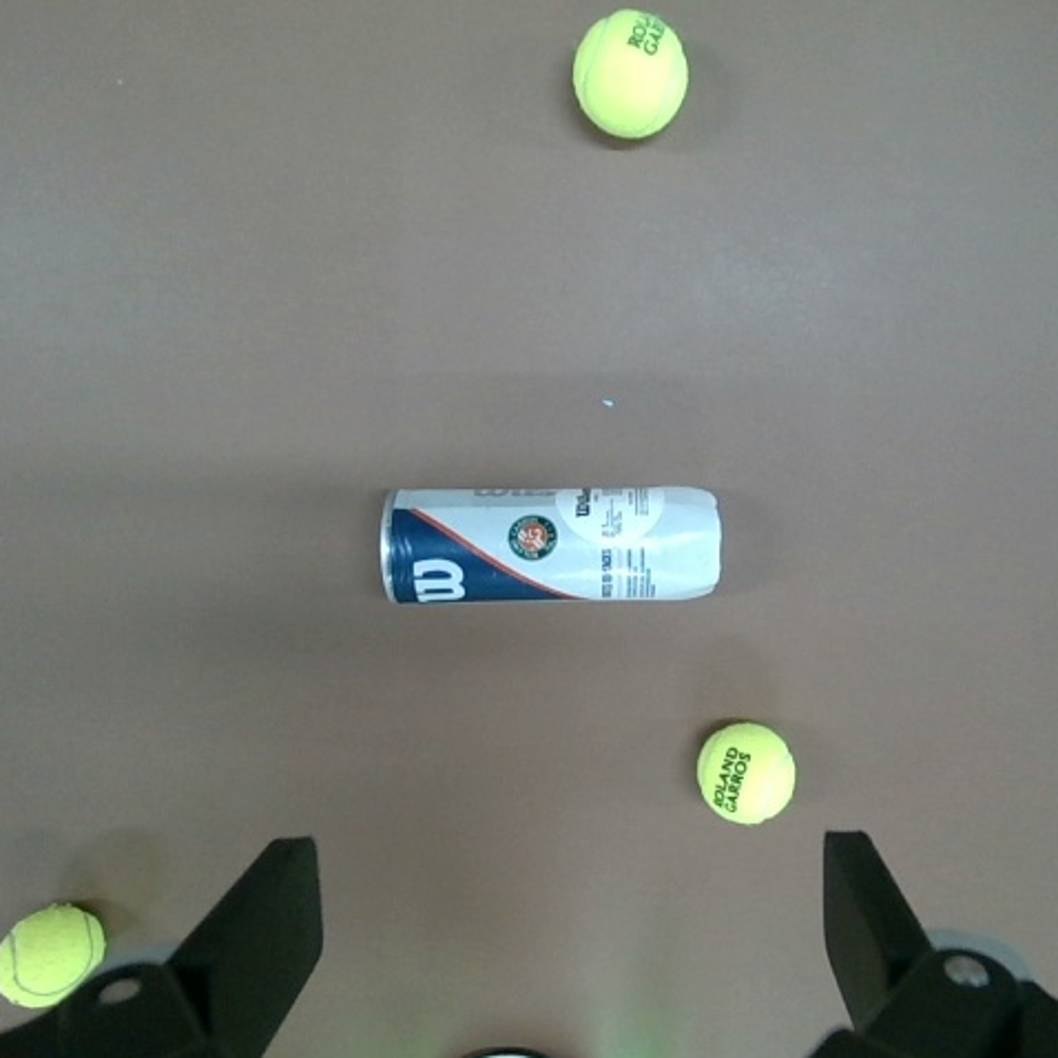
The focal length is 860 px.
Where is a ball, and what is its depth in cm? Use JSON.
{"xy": [631, 65], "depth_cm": 48.9}
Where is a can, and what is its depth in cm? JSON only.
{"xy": [572, 543], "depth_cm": 53.1}
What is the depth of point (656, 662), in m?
0.623
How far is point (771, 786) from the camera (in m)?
0.580
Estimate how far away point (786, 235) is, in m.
0.566
